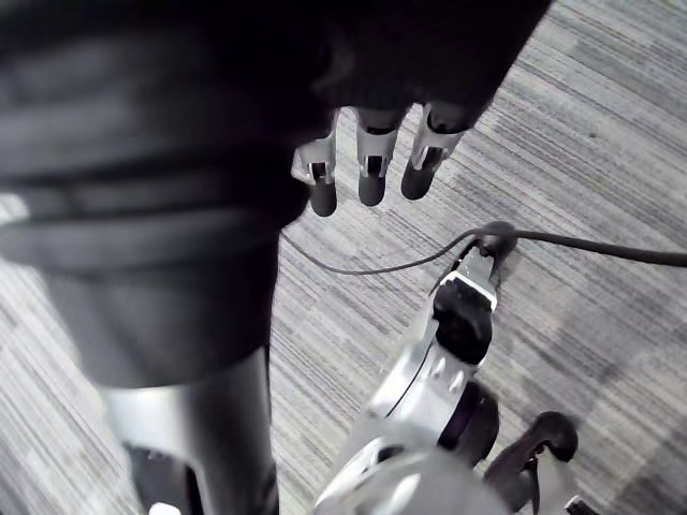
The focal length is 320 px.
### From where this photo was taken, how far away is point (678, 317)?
Point (678, 317) sits about 527mm away.

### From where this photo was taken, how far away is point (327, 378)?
Point (327, 378) sits about 661mm away.

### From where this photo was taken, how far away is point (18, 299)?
Point (18, 299) sits about 886mm away.

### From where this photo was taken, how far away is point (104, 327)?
Point (104, 327) sits about 64mm away.

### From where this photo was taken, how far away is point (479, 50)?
Point (479, 50) sits about 67mm away.

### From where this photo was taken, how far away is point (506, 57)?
Point (506, 57) sits about 73mm away.

